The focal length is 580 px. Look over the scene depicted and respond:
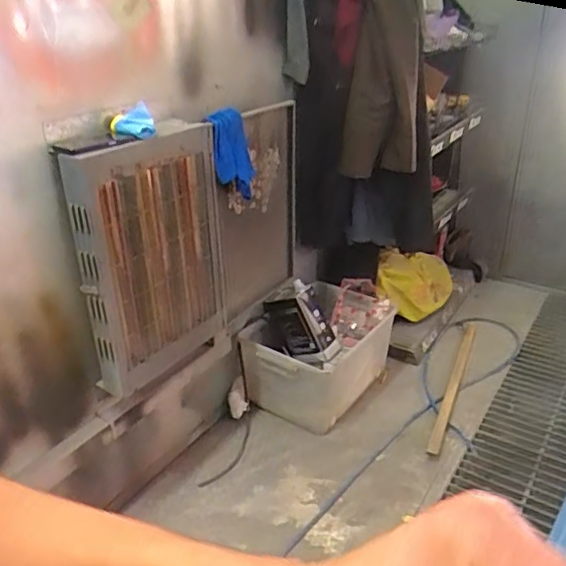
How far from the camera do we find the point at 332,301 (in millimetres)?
2315

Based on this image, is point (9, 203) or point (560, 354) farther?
point (560, 354)

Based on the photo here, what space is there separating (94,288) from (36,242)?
0.173m

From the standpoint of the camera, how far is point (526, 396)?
2502 millimetres

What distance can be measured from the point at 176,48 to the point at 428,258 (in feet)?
5.193

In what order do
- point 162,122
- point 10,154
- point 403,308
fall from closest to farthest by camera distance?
point 10,154 → point 162,122 → point 403,308

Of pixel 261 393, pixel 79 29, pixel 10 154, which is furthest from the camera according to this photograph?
pixel 261 393

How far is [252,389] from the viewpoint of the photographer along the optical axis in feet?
6.963

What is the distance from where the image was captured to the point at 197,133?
150.0 centimetres

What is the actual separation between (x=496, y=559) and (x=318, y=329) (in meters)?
1.956

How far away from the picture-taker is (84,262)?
4.239 ft

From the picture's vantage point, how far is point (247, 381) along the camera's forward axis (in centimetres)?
211.6

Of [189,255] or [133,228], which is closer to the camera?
[133,228]

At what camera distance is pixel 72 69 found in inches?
51.59

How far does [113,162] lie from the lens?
126.9cm

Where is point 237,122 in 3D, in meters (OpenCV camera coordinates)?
(-0.124, -0.435, 1.558)

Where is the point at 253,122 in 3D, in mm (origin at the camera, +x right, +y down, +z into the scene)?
(-92, -498, 1785)

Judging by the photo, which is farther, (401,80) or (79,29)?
(401,80)

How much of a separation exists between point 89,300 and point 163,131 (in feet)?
1.592

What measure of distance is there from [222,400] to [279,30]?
1317mm

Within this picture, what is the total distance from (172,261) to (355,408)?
3.584 ft

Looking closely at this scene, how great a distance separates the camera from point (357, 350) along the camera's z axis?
2.254 metres

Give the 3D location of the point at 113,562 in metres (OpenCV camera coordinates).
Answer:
(-0.074, 0.122, 0.251)
